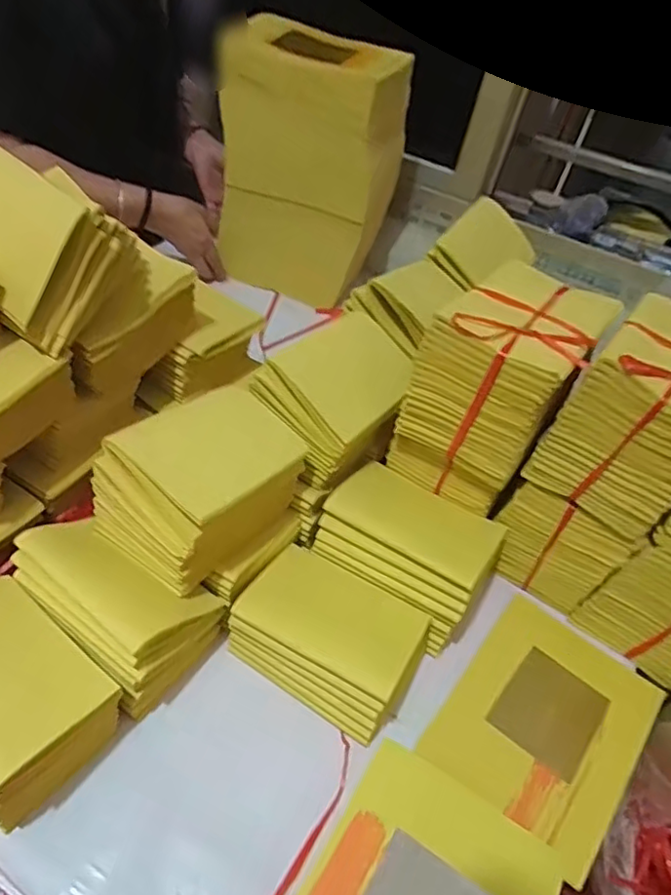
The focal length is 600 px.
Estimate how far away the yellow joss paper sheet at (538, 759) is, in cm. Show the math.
Opposite edges: (458, 681), (624, 794)
True size ≈ 19.0 cm
Apparent size = √((624 - 458)² + (794 - 681)²) = 201 px
Depth = focal length × true size / apparent size = 600 × 19.0 / 201 = 56.7 cm
